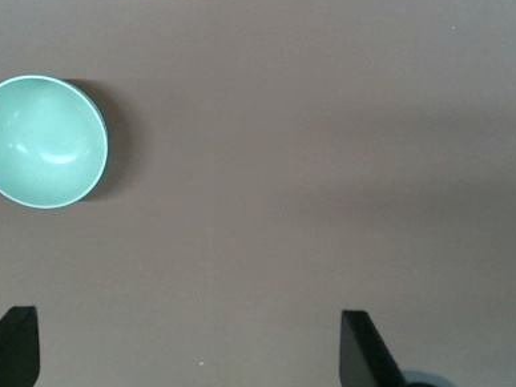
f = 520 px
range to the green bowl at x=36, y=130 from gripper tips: 42.8 cm
